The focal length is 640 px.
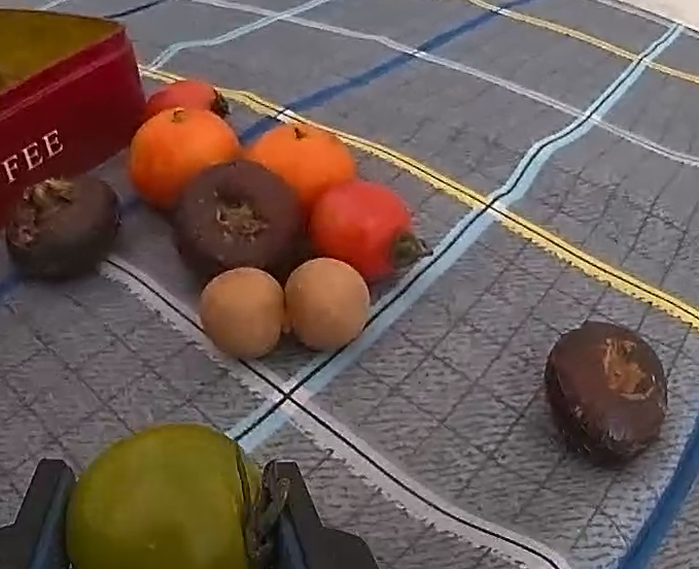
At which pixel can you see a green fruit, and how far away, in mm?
(168,527), 91 mm

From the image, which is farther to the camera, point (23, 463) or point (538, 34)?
point (538, 34)

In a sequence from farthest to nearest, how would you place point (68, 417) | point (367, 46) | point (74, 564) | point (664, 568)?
point (367, 46) → point (68, 417) → point (664, 568) → point (74, 564)

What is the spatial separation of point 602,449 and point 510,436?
0.03 metres

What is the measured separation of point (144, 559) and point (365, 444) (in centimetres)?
7.7

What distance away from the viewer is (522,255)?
214mm

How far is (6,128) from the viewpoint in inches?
8.07

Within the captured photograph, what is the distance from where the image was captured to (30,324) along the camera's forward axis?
18.4 centimetres

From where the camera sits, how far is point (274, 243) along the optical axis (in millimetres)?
186

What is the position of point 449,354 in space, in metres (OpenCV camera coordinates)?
(0.029, 0.019, 0.181)

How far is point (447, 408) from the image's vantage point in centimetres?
16.7

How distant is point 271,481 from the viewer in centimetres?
10.5

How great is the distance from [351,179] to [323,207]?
0.03 m

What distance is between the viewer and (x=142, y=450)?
3.85 inches

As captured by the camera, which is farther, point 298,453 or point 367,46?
point 367,46

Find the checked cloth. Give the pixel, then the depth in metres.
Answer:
[472, 109], 0.289 metres

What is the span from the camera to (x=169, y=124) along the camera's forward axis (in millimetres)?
213

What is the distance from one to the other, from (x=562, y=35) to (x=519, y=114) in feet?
0.43

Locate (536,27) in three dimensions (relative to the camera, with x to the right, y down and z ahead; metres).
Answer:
(0.133, -0.165, 0.384)
